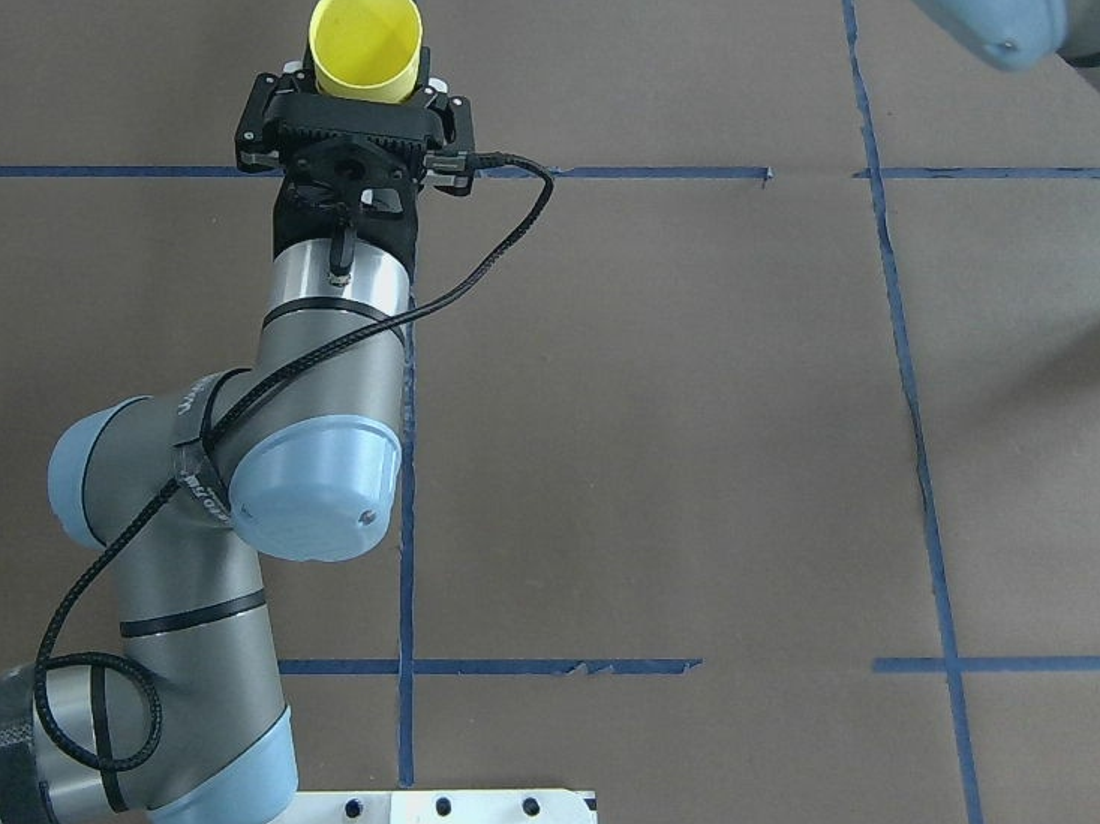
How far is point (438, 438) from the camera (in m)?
0.82
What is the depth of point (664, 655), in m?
0.76
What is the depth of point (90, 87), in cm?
92.6
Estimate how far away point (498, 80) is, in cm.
93.3
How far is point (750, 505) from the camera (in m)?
0.80
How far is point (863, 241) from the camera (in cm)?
87.8
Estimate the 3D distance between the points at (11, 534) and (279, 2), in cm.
51.2
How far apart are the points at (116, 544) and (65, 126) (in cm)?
49.7
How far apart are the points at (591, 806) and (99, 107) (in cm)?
68.5
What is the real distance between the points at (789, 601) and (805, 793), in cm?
12.9
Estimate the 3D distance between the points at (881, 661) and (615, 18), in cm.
57.7
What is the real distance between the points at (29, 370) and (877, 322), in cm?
68.2
